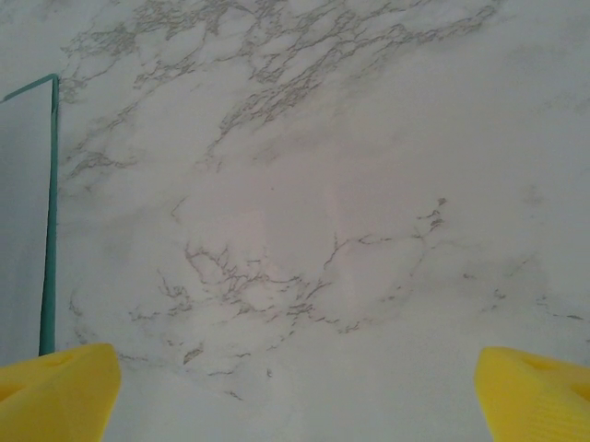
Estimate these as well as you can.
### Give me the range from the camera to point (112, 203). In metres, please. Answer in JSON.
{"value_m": 0.248}

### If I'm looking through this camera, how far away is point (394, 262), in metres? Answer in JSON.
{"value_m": 0.172}

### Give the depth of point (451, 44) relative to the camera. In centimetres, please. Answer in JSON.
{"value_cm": 18.0}

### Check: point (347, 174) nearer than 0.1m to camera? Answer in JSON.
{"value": false}

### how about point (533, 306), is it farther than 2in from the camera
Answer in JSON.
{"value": true}

